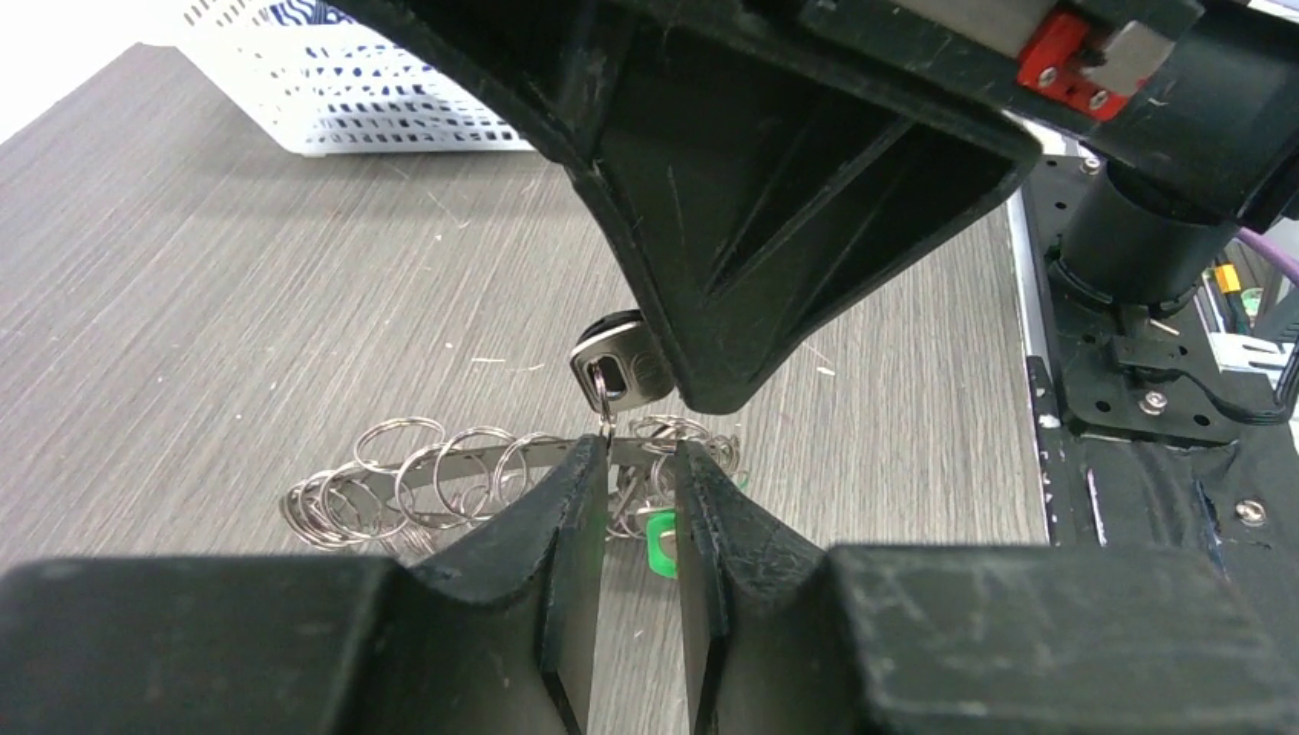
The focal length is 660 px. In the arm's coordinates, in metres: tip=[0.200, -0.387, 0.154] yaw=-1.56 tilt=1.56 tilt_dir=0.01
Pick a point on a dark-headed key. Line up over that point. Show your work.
Dark-headed key: at (611, 368)
Going straight down, the gripper lands at: (638, 450)
Gap right in the image ≈ -0.003 m
Gap up in the image ≈ 0.005 m
Image right, in the arm's axes = (cos(yaw), sin(yaw)) = (cos(-1.56), sin(-1.56)) = (0.011, -1.000)
Image up, in the arm's axes = (-sin(yaw), cos(yaw)) = (1.000, 0.011)
Move = gap right × image right + gap up × image up = -0.003 × (0.011, -1.000) + 0.005 × (1.000, 0.011) = (0.005, 0.003) m
Goal = tip + move = (0.200, -0.387) + (0.005, 0.003) = (0.205, -0.384) m
Length of the move = √(0.005² + 0.003²) = 0.006 m
Lined up already (within 0.02 m)? 0.006 < 0.02, so yes
